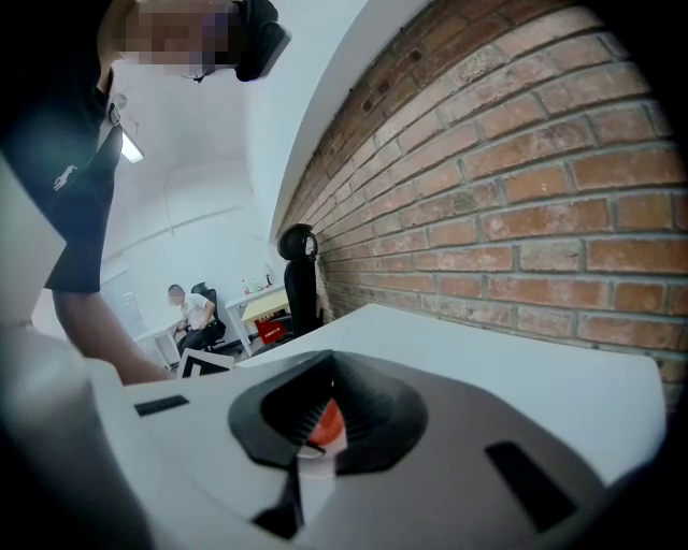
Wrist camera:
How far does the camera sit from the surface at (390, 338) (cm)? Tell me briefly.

Seen from the camera, the surface at (390, 338) lies at a depth of 38.3cm.

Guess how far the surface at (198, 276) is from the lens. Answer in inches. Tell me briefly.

The camera is separated from the surface at (198, 276) by 72.1in.

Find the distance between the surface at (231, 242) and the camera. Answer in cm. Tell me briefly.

The surface at (231, 242) has a depth from the camera of 203.7cm.

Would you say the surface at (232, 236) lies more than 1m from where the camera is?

Yes

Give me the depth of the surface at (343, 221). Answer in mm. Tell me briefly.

The surface at (343, 221) appears at a camera distance of 636mm.

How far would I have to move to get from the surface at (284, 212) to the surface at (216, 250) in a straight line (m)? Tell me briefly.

A string stretched from the surface at (284, 212) to the surface at (216, 250) would measure 1.470m.

